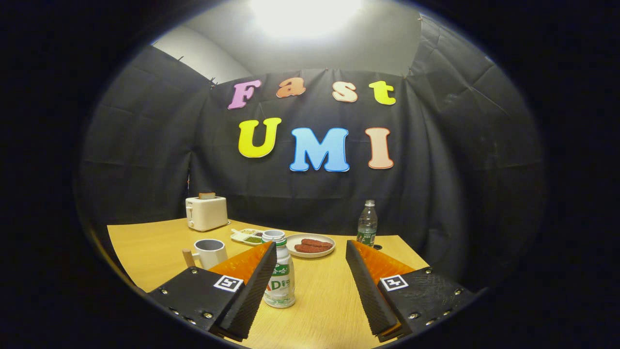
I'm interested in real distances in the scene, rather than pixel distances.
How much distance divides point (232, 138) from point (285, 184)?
0.614 meters

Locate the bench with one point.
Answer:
(329, 300)

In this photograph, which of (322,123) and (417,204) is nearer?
(417,204)

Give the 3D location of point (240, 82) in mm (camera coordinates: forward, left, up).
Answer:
(1129, 715, 1085)

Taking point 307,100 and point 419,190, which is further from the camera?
point 307,100

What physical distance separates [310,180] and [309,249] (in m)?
0.547

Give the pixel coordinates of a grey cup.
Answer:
(209, 252)

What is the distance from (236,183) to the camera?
1041 millimetres

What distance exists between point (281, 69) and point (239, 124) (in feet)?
2.527

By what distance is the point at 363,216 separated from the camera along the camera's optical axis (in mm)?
471

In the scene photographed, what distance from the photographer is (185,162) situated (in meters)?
1.066

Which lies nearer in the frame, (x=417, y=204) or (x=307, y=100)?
(x=417, y=204)

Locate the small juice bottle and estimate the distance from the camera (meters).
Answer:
(281,281), 0.195 meters

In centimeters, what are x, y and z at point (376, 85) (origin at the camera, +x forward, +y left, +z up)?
(93.7, -47.0, 82.9)

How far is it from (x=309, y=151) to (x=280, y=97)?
573 mm

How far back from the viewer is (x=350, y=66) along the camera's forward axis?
1.015 meters

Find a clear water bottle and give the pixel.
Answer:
[367, 223]

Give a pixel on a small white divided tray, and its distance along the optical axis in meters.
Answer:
(244, 235), 0.647 meters

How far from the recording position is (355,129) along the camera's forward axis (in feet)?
3.104

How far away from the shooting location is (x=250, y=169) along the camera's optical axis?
1.033 m

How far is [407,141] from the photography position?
2.894 feet

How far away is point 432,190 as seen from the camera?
752mm

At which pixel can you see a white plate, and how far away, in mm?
(325, 252), 462 mm
